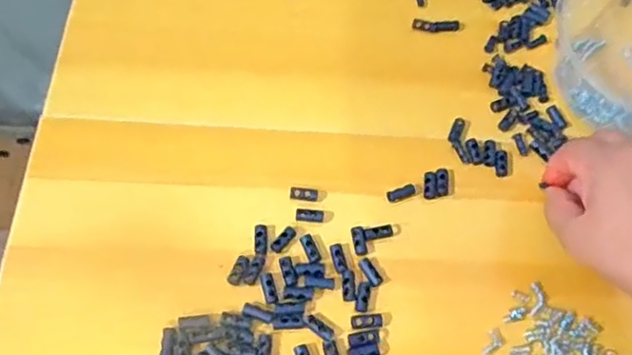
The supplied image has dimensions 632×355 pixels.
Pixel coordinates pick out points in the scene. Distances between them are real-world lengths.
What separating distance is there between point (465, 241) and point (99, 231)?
237 millimetres

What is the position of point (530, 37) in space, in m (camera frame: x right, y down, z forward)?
(0.167, -0.109, 0.473)

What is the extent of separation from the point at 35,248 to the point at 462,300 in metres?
0.267

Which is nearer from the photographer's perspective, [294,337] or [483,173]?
[294,337]

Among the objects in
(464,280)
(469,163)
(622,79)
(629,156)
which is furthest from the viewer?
(622,79)

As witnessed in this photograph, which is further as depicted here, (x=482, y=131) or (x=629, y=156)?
(x=482, y=131)

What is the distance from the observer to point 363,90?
43.7cm

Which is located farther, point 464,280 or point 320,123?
point 320,123

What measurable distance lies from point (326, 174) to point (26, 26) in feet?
1.781

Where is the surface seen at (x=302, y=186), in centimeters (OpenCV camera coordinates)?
(-0.9, 0.6, 39.7)

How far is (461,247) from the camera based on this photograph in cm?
38.9

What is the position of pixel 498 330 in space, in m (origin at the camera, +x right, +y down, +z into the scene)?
(0.110, 0.093, 0.364)

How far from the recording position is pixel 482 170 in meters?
0.415

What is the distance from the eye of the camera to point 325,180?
0.402 meters

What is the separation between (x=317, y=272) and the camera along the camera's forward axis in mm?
368

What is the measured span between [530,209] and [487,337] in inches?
3.71

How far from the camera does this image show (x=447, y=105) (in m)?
0.439

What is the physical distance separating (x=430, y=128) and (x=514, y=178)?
0.217ft

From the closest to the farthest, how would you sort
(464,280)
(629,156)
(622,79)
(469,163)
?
(629,156) < (464,280) < (469,163) < (622,79)

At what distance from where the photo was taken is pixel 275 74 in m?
0.437

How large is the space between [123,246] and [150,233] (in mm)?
19

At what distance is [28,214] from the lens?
368 mm

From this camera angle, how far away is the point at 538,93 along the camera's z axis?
0.449m
